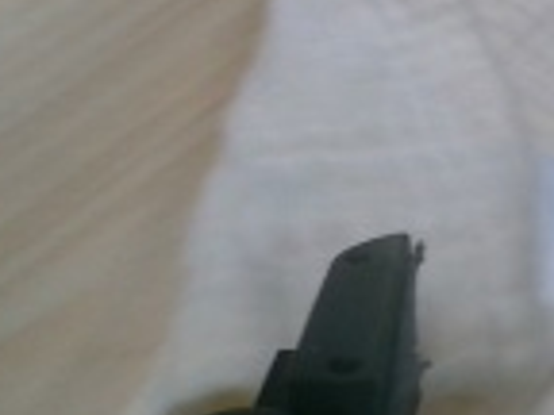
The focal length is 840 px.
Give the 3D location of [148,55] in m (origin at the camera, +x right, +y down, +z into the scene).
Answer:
(-0.025, -0.030, 0.179)

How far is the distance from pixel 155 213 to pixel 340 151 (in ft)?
0.12

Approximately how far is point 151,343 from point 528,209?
72 millimetres

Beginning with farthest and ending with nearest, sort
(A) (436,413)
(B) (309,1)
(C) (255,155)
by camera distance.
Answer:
(B) (309,1) > (C) (255,155) > (A) (436,413)

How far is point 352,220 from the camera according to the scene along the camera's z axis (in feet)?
0.50

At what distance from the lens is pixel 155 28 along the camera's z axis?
0.18 m

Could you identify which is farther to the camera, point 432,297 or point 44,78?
point 44,78

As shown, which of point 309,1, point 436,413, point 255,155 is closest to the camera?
point 436,413

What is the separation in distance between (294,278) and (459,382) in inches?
1.34

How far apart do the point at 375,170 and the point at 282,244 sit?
0.03 meters

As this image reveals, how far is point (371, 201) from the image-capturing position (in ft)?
0.51

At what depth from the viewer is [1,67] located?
17.6 centimetres

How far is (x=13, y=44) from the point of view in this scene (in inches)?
7.06

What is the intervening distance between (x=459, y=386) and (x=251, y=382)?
3.7 cm

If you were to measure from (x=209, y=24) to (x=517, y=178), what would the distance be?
7.3 cm

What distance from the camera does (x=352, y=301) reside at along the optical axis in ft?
0.29

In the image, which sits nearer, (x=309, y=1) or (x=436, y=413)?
(x=436, y=413)

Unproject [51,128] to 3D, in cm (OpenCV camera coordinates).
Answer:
(-4.1, -1.4, 16.9)

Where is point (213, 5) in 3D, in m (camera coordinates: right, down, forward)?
(-0.012, -0.043, 0.186)

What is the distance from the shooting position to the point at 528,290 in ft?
0.47

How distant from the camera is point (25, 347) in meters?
0.15

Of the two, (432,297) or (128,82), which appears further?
(128,82)

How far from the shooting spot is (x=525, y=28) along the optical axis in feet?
0.61
